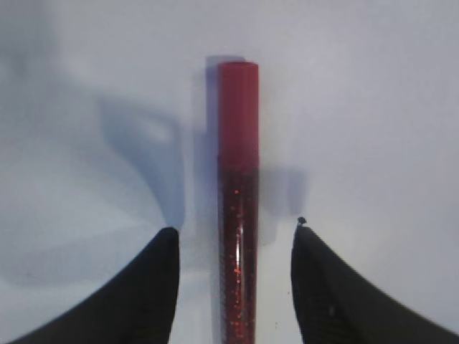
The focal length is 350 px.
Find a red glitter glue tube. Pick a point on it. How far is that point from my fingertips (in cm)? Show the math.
Where the fingertips would meet: at (236, 253), depth ≈ 12.0 cm
Red glitter glue tube: at (238, 77), depth ≈ 10.2 cm
Forward = object depth − fingertip depth = 10.2 − 12.0 = -1.8 cm
Right of the fingertips ≈ 0.0 cm
Down from the fingertips ≈ -5.6 cm
Straight-line distance = √(forward² + right² + down²) = √((-1.8)² + 0.0² + (-5.6)²) = 5.9 cm
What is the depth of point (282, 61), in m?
0.111
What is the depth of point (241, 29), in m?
0.106
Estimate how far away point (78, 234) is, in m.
0.124
